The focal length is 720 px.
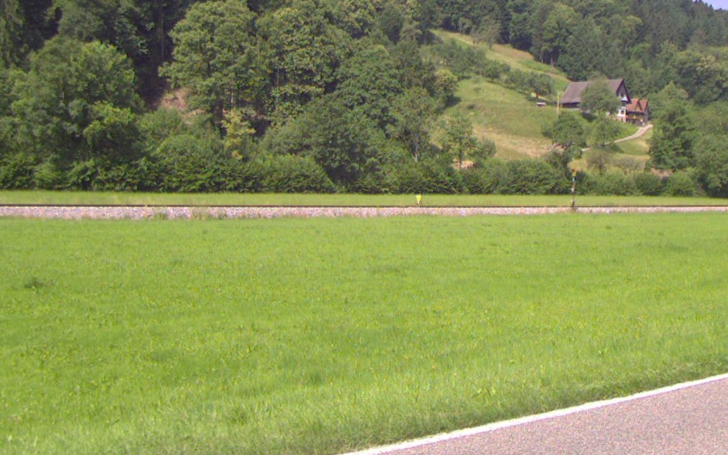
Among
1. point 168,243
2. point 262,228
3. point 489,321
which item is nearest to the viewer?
point 489,321

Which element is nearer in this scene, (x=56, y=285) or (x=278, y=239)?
(x=56, y=285)

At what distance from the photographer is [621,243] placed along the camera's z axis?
119 ft

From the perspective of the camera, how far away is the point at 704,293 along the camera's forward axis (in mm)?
22000

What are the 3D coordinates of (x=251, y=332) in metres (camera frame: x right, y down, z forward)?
(-2.37, 2.13, 15.18)

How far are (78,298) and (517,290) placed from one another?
1277 cm

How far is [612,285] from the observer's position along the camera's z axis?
2406cm

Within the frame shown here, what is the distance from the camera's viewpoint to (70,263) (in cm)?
2345

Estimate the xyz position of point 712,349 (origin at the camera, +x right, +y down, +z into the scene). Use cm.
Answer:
(380, 128, 803)

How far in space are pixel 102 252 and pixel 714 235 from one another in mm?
33410

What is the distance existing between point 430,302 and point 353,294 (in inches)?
91.7

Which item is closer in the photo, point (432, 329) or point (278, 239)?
point (432, 329)

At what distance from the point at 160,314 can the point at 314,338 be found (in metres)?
4.49

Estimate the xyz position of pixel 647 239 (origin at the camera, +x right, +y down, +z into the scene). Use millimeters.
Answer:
(14829, 594, 38338)

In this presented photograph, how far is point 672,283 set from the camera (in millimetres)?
24327

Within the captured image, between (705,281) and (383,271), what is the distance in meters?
11.1

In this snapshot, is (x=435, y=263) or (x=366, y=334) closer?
(x=366, y=334)

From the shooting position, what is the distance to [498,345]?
41.6 ft

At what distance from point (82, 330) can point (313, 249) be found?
1635cm

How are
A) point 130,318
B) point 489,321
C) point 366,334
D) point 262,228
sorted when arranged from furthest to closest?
point 262,228 → point 489,321 → point 130,318 → point 366,334

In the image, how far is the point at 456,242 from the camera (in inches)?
1380

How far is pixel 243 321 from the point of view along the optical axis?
16.4m

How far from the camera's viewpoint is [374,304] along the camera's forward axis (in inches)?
763
